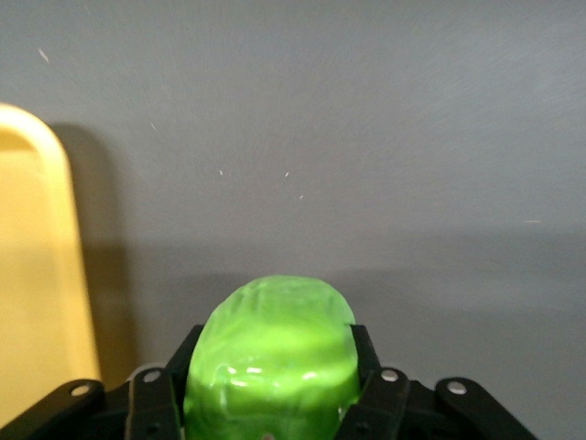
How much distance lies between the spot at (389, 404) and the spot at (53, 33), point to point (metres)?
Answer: Roughly 0.280 m
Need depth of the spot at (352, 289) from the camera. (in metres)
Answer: Roughly 0.246 m
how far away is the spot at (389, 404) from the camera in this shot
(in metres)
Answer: Roughly 0.096 m
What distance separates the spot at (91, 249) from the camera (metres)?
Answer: Roughly 0.244 m
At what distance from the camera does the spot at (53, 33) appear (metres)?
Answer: Roughly 0.225 m
